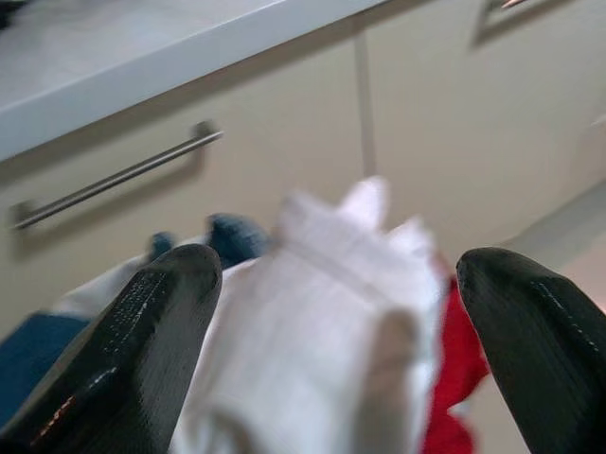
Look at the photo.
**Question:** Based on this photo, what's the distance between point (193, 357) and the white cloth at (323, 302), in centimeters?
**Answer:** 5.4 centimeters

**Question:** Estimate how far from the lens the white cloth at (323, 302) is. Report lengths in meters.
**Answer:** 0.130 meters

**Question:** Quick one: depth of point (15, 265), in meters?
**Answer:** 0.369 meters

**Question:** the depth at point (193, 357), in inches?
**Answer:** 3.4 inches

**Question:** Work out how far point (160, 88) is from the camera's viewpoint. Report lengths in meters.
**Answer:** 0.324 meters

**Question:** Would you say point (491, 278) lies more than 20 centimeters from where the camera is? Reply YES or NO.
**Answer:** NO

